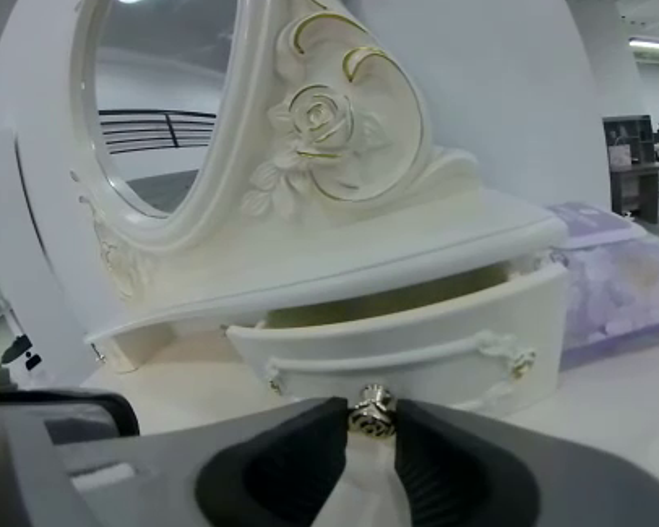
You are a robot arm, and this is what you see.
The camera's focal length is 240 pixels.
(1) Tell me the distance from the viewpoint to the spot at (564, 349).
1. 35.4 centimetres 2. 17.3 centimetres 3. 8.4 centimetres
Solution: 3.
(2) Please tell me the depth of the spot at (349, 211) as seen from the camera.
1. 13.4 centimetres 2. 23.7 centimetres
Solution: 2.
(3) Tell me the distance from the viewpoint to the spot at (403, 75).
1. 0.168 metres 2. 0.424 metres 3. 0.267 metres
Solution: 1.
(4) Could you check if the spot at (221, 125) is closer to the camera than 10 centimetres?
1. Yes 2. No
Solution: 2.
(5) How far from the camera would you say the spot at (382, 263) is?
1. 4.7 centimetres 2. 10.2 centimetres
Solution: 2.
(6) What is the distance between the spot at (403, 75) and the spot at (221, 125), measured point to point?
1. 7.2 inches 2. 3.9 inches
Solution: 1.
